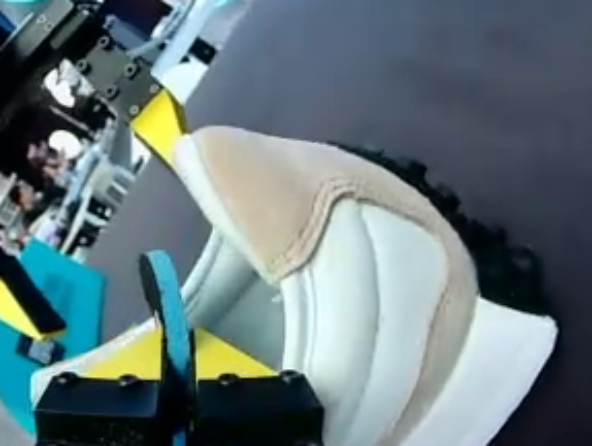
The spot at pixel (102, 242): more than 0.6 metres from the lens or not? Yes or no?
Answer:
yes
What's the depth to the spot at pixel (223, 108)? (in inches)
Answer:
The camera is 23.7 inches from the spot at pixel (223, 108).
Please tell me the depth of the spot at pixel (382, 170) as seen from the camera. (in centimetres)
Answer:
Roughly 11.0 centimetres from the viewpoint.
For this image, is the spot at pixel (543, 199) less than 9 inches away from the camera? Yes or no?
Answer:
yes
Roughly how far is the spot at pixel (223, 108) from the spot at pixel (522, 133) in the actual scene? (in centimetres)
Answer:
That's roughly 49.2 centimetres.
